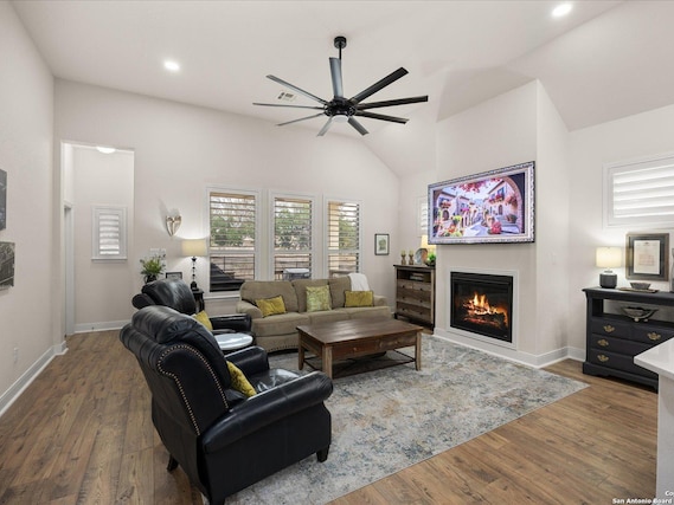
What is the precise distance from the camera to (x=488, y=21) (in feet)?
10.8

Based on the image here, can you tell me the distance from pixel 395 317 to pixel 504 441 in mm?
4358

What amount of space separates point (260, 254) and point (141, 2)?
3.69 m

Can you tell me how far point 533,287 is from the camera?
13.3ft

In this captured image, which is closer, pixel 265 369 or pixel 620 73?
pixel 265 369

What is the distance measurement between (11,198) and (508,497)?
4.57m

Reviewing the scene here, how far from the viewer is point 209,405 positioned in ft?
5.46

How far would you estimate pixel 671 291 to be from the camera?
348 centimetres

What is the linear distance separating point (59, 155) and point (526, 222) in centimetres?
604

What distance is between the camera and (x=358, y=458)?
226 centimetres

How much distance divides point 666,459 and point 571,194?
11.6 feet

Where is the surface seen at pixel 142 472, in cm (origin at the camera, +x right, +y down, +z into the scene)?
(-120, 137, 211)

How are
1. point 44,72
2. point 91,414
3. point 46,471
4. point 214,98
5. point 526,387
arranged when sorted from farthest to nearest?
1. point 214,98
2. point 44,72
3. point 526,387
4. point 91,414
5. point 46,471

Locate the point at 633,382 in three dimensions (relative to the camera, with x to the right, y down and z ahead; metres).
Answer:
(3.03, 1.33, 3.50)

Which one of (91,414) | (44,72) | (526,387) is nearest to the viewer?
(91,414)

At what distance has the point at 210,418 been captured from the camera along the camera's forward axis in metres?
1.67

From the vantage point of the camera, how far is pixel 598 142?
4095mm

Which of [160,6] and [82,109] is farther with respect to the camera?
[82,109]

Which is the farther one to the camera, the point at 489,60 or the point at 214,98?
the point at 214,98

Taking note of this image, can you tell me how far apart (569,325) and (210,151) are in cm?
584

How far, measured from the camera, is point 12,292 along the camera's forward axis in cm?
317

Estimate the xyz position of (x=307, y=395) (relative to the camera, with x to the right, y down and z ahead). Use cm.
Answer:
(-17, 83, 198)

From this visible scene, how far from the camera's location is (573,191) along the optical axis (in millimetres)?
4325
